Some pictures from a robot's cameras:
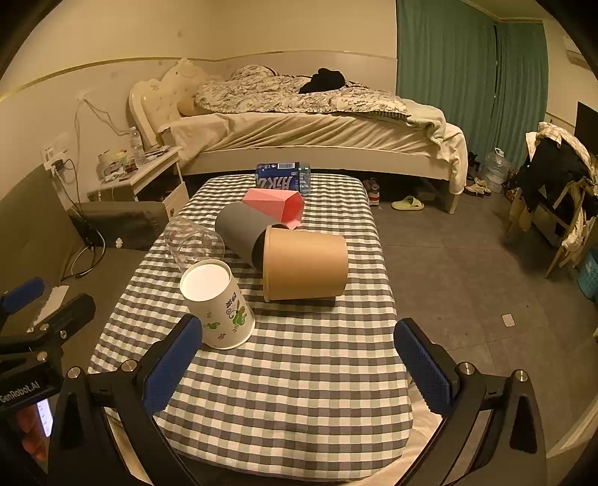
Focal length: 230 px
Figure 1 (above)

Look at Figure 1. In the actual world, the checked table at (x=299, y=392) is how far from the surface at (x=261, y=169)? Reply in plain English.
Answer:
It's about 0.400 m.
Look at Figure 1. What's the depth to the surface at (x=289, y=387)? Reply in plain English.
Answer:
Roughly 0.203 m.
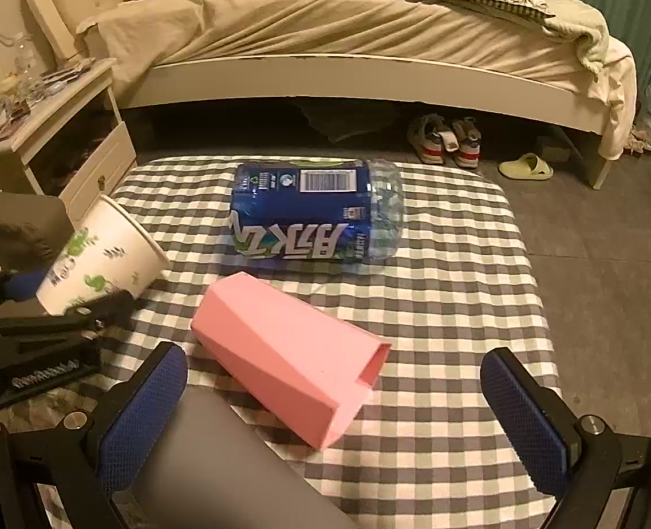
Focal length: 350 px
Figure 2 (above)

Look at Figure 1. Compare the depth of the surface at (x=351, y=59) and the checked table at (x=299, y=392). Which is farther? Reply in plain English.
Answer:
The more distant is the surface at (x=351, y=59).
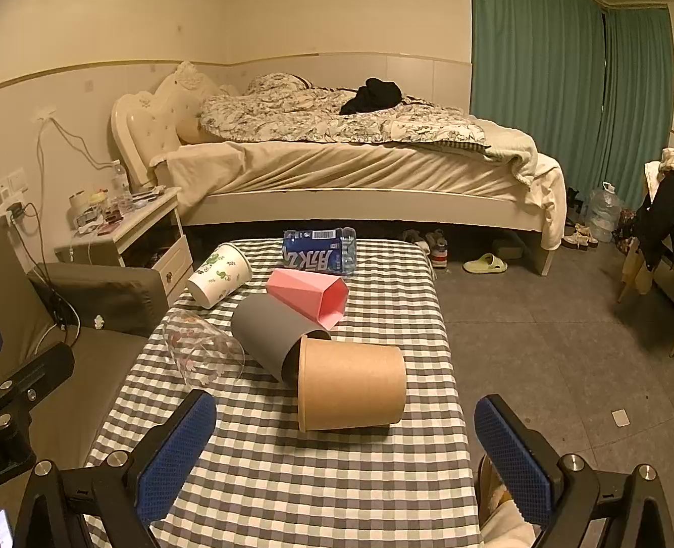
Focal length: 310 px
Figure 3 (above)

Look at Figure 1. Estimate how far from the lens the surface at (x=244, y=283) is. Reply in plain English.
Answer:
About 0.308 m.
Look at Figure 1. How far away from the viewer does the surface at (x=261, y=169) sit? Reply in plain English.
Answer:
0.445 m.
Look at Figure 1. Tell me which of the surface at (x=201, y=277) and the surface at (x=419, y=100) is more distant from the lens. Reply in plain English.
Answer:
The surface at (x=419, y=100) is further away.
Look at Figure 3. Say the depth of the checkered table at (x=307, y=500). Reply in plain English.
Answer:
Roughly 0.214 m.
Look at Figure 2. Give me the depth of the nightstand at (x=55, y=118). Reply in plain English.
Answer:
The depth is 0.664 m.
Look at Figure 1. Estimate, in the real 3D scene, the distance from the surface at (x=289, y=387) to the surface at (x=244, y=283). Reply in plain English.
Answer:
Roughly 0.154 m.
